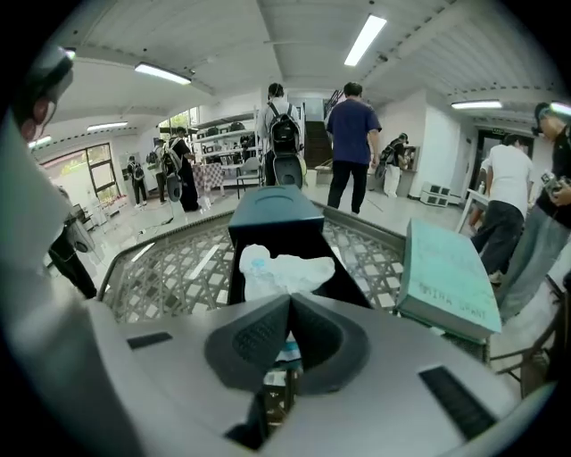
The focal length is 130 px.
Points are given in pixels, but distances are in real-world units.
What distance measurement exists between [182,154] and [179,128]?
564mm

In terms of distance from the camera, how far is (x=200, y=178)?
2.290m

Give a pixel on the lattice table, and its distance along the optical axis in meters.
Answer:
(169, 277), 0.209 meters

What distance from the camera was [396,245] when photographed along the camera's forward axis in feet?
0.886

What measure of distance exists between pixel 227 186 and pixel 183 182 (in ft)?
5.923

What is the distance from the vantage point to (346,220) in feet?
1.229

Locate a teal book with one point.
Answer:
(447, 280)

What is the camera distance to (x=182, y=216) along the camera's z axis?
208.4cm

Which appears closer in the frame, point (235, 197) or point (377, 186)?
point (235, 197)

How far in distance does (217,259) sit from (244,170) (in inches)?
114.91

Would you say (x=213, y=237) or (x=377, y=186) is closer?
(x=213, y=237)

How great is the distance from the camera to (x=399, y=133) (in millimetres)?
2789

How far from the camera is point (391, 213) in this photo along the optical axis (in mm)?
2018

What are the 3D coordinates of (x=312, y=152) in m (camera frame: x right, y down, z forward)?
(1.279, -3.980, 6.598)

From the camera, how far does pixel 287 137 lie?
1.311m

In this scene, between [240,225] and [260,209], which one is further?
[260,209]

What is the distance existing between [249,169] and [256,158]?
0.277m

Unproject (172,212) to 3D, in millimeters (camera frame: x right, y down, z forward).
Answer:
(-2042, -250, 1950)

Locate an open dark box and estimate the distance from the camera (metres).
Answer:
[268,219], 0.204 metres

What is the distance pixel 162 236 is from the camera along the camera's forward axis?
285 millimetres
